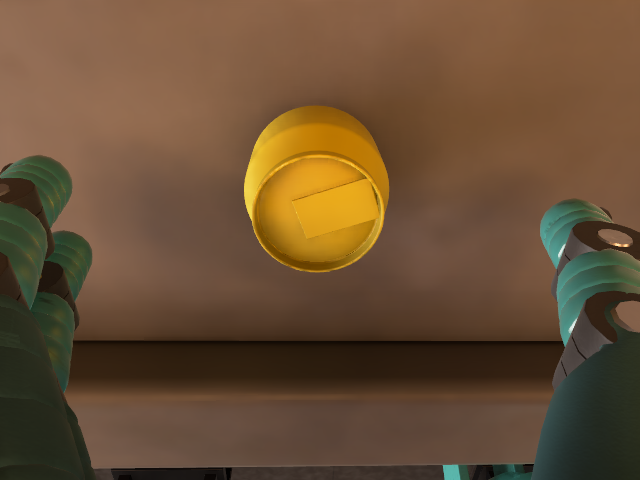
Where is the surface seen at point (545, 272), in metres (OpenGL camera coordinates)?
(0.106, -0.015, -0.207)

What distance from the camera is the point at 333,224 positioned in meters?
0.135

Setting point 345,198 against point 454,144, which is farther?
point 454,144

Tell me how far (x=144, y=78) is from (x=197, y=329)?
0.390 feet

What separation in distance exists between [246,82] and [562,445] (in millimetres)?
143

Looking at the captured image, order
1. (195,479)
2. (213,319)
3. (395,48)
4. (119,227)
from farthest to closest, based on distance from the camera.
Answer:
(195,479)
(213,319)
(119,227)
(395,48)

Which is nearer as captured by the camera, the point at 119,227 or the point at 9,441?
the point at 9,441

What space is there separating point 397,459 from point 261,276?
11.5cm

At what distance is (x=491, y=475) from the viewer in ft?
4.547

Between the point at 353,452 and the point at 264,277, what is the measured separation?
97 mm

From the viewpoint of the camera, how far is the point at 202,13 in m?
0.147

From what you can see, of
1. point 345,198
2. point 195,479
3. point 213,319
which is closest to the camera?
point 345,198

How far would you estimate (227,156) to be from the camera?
17.3cm

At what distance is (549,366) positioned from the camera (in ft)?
0.698

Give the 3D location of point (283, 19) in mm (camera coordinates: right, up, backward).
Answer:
(-12, 74, -149)

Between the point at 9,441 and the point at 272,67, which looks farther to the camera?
the point at 272,67

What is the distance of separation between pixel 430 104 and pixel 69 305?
136mm

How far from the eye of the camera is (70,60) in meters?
0.154

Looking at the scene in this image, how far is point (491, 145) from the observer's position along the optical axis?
0.174 m

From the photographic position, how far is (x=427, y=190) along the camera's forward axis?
0.183 metres

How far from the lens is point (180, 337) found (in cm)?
22.1

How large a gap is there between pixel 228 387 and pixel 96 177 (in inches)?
4.15

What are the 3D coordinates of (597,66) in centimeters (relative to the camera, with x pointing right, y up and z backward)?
(10.1, 6.3, -16.0)
